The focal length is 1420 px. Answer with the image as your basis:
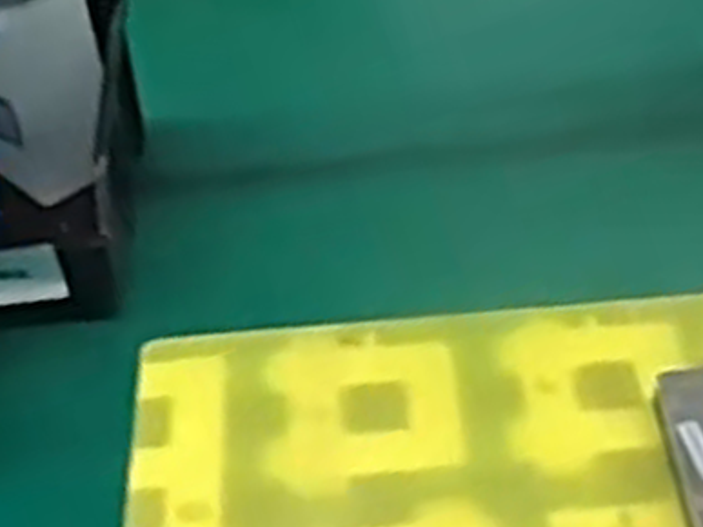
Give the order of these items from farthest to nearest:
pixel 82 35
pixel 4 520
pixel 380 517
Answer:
1. pixel 82 35
2. pixel 4 520
3. pixel 380 517

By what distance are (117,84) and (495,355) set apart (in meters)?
0.34

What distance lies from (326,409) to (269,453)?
22 mm

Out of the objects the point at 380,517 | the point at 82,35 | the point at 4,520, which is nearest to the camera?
the point at 380,517

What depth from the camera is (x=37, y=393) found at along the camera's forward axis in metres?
0.63

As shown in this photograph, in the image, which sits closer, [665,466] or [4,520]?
[665,466]

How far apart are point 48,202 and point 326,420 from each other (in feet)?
1.07

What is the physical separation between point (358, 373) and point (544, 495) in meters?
0.07

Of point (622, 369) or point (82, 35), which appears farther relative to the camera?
point (82, 35)

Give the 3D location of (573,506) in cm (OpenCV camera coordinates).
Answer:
(6.0, 6.6, 38.0)

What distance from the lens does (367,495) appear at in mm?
390

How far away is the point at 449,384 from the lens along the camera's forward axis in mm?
416

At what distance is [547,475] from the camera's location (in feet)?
1.27

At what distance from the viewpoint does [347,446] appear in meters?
0.40

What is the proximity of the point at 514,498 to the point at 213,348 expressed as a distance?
0.11 meters

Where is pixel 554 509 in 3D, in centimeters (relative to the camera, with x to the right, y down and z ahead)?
(5.5, 6.6, 37.9)

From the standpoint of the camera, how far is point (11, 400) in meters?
0.63

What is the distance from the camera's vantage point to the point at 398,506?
0.39 meters

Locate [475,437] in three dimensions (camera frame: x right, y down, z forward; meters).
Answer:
(0.035, 0.049, 0.401)

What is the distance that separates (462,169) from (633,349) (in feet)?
1.43

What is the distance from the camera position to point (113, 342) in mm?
659

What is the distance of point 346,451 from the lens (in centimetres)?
40.2

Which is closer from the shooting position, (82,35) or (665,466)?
(665,466)
